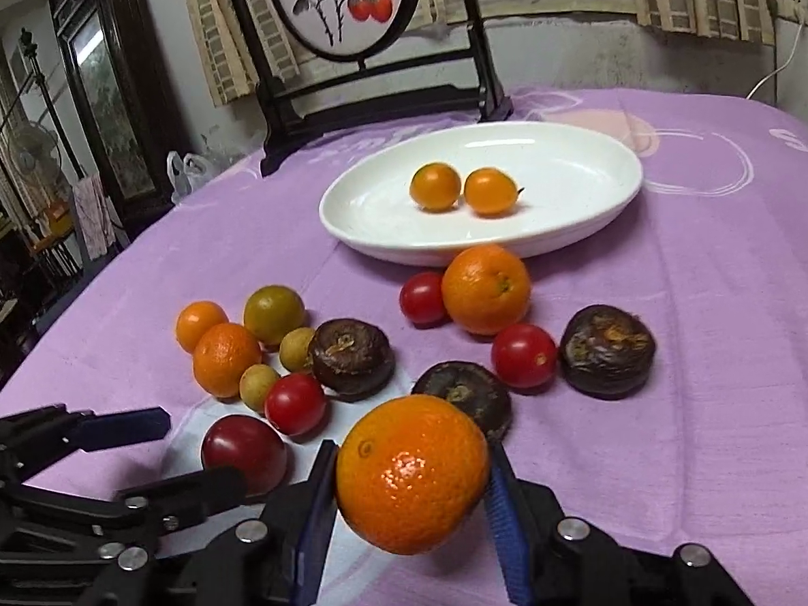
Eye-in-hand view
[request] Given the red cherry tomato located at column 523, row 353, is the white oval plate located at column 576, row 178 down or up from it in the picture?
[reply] up
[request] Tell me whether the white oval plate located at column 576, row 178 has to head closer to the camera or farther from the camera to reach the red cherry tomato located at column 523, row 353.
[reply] closer
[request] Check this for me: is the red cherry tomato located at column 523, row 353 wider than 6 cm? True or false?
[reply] false
